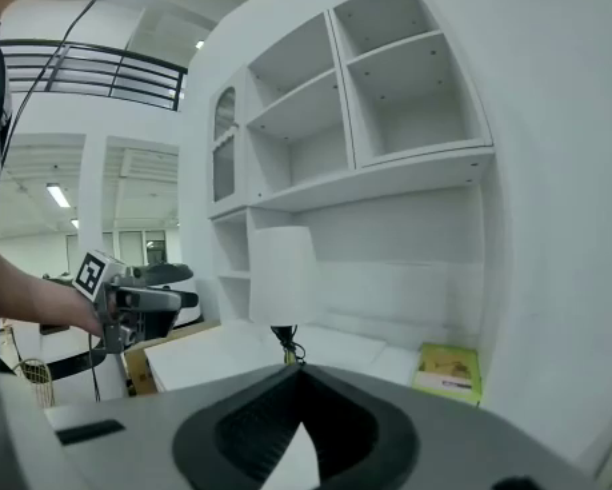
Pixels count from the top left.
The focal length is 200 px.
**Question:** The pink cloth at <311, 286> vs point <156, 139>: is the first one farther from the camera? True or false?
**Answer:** No pink cloth in view, so I can't say.

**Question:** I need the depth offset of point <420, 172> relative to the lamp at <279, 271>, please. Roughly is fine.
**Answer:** Point <420, 172> is 8cm farther back.

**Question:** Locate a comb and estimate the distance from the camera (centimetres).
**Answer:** The camera can't see the comb from here.

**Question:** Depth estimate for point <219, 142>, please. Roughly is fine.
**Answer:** Depth: 81cm.

